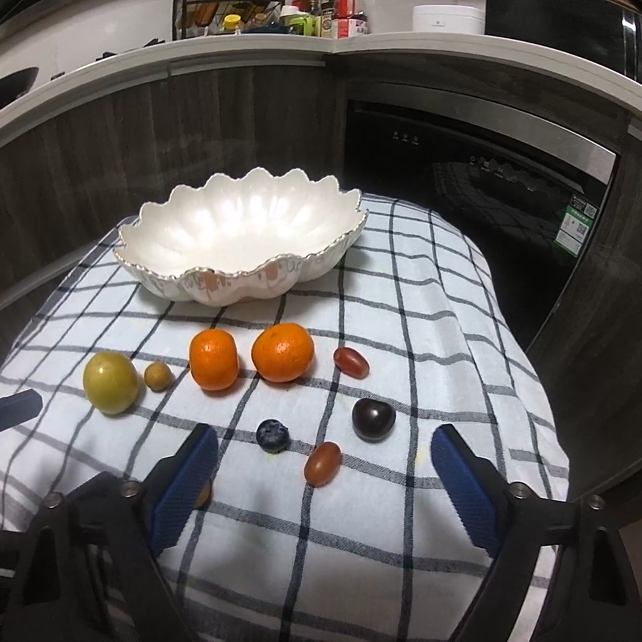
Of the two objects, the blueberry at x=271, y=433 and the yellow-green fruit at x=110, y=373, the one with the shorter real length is the blueberry.
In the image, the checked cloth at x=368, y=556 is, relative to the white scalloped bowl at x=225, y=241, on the right.
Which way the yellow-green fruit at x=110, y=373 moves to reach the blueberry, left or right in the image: right.
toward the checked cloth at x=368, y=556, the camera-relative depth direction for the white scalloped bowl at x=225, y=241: closer
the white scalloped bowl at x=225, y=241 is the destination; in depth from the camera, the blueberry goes farther
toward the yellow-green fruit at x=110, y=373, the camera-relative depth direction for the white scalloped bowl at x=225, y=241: closer
